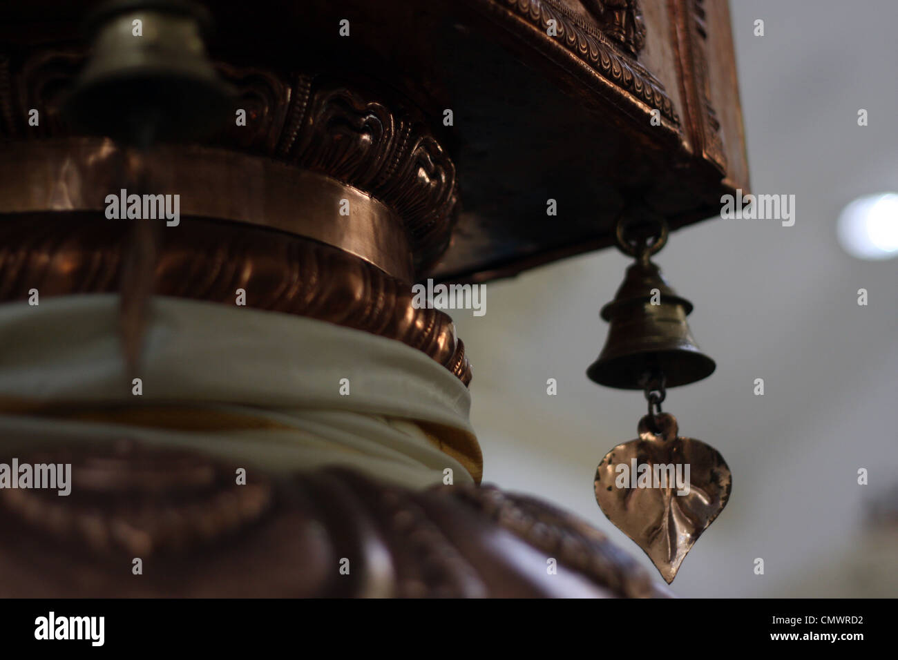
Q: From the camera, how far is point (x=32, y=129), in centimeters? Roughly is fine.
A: ~37 cm.
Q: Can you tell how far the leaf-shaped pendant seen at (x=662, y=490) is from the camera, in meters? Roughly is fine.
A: ~0.49 m.
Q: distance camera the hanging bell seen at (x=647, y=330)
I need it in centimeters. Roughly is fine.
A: ~48 cm.
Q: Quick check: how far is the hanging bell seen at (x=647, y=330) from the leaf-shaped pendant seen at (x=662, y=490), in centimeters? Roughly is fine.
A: ~5 cm.
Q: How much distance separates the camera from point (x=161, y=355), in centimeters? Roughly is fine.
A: ~34 cm.
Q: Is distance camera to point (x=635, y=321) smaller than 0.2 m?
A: No.
